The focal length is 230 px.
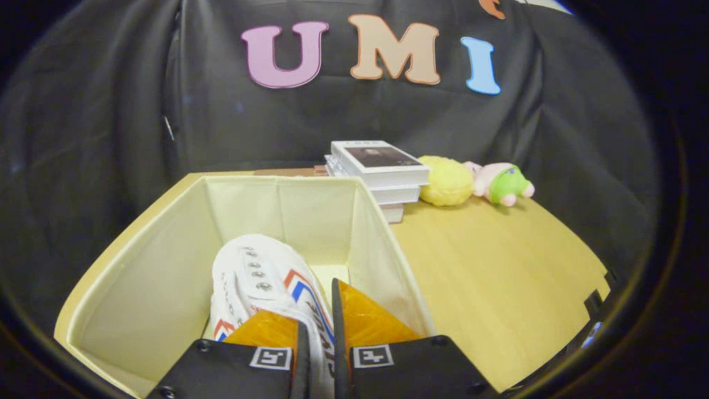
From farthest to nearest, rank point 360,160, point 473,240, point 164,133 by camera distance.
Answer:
point 164,133 > point 360,160 > point 473,240

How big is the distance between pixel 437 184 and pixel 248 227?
1.436 feet

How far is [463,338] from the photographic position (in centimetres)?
22.5

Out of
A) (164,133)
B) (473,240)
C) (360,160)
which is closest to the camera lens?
(473,240)

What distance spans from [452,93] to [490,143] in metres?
0.320

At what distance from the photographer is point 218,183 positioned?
9.54 inches

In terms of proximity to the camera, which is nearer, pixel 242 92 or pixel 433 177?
pixel 433 177

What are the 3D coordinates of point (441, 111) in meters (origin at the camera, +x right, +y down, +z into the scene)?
(0.381, -0.421, 0.863)

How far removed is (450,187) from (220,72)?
88.4 cm

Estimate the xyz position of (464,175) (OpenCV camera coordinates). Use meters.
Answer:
(0.287, -0.068, 0.546)

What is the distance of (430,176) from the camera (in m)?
0.549

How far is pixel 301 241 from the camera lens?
29.6 centimetres

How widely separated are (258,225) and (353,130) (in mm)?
704

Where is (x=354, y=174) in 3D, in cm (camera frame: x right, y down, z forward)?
(0.1, -6.1, 48.8)

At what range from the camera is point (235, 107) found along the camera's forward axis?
28.09 inches

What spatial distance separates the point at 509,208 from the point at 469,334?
485 mm

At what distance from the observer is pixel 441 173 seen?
21.38 inches

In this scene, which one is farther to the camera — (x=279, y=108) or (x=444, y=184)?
(x=279, y=108)

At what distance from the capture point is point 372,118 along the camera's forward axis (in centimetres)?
86.0

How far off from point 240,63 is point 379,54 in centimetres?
52.8

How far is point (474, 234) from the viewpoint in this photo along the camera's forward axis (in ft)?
1.517

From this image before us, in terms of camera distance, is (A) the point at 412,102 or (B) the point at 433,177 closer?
(B) the point at 433,177

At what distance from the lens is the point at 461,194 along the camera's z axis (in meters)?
0.540
